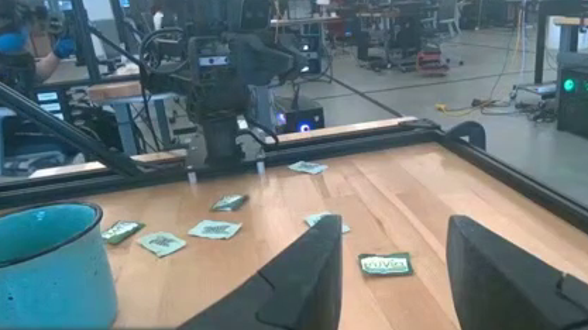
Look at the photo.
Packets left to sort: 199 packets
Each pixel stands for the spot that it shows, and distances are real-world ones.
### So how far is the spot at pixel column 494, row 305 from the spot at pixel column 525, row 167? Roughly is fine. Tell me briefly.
Close to 2973 mm.

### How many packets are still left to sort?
There are 199 packets left to sort.

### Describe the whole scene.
Several small green packets are scattered over a wooden tabletop with a dark frame, and a turquoise mug with a dark rim stands at the left. Dark robotic equipment is mounted at the far edge of the table. Behind it is a workshop or lab with a grey floor, cables and other equipment.

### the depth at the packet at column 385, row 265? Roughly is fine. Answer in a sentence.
The depth is 427 mm.

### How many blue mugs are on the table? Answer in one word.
One

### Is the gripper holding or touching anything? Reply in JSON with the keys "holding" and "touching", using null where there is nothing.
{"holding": null, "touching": null}

